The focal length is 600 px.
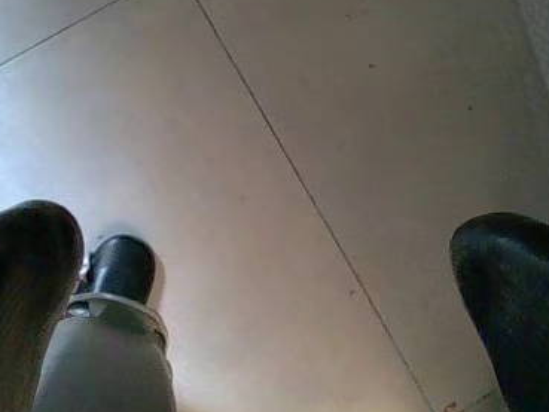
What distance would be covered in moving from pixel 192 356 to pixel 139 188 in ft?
0.612

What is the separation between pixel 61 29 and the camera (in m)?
0.577

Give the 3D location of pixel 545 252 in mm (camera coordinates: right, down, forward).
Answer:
(35, 6, 82)

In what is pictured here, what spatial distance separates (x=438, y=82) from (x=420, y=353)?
296mm

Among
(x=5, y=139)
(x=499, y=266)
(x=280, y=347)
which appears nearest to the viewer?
(x=499, y=266)

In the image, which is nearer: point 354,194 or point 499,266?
point 499,266

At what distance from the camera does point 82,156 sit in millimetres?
595

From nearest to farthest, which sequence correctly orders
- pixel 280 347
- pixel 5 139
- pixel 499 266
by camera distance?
pixel 499 266 → pixel 5 139 → pixel 280 347

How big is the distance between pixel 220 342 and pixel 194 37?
320mm

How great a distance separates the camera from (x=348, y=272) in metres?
0.659

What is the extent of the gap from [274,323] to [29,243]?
584 millimetres

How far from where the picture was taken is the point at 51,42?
1.893 ft

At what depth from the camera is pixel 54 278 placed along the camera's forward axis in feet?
0.287

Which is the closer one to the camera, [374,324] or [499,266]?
[499,266]

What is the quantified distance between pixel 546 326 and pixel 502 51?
2.135 ft

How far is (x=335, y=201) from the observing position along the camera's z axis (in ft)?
2.122

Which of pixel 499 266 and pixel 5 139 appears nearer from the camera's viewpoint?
pixel 499 266

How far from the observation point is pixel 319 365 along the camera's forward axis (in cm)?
66.6

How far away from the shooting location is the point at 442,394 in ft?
2.301

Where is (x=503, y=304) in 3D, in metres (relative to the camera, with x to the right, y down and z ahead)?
(0.033, 0.014, 0.091)

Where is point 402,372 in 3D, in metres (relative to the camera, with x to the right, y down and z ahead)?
(0.138, 0.183, 0.687)

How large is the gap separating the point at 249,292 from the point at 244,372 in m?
0.087

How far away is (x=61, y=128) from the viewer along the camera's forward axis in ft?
1.929
